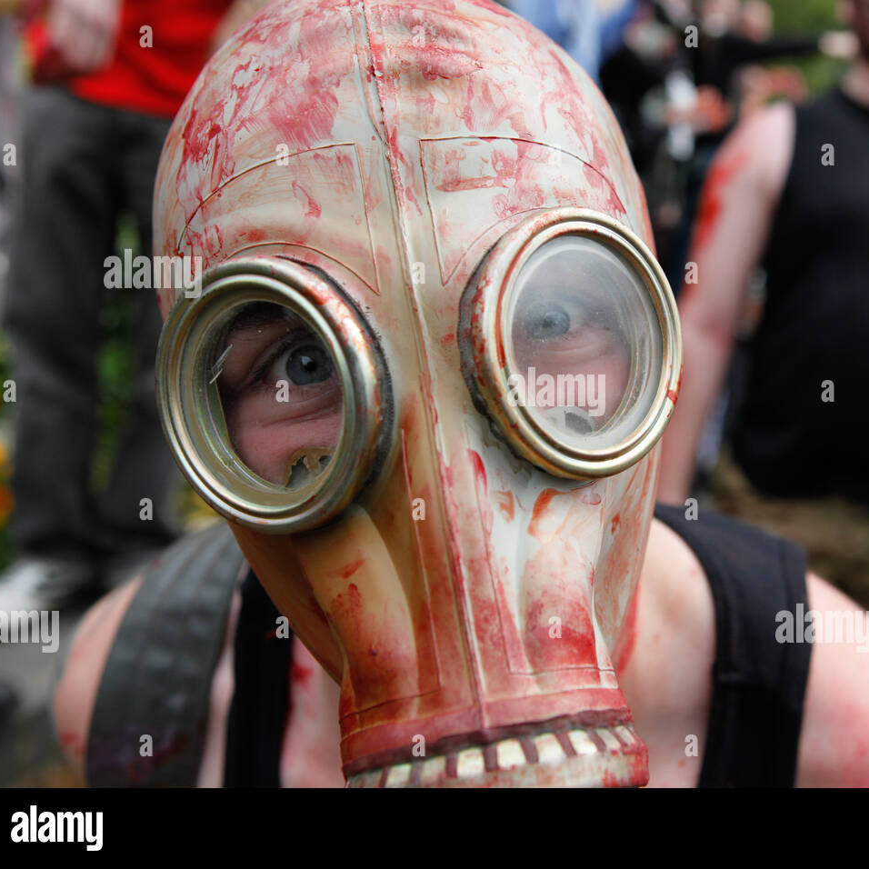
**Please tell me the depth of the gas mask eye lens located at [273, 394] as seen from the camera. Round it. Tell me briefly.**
Estimated at 45 cm.

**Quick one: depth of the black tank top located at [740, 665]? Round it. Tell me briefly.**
It's roughly 51 cm from the lens.

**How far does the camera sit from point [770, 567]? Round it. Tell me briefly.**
53 cm.

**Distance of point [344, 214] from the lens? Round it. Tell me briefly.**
Approximately 44 cm.

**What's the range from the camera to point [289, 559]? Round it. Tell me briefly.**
Depth: 45 cm.

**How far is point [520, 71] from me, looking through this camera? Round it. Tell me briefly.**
Depth: 45 cm.

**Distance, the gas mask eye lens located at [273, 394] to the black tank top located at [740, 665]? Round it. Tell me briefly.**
They're about 18 cm apart.

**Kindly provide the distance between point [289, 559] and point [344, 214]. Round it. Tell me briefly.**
I'd say 10 cm.

